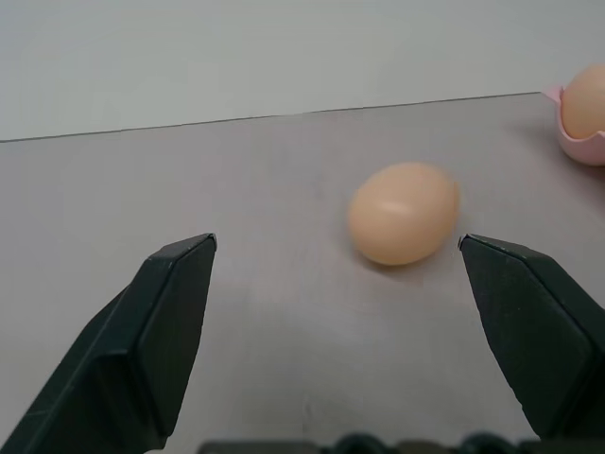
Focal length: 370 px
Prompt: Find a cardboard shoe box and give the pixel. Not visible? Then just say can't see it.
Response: can't see it

Prompt: What's the range from the camera to the egg seen at (405, 213)? I need it in metres. Not visible? Then just say can't see it.
Response: About 0.137 m from the camera.

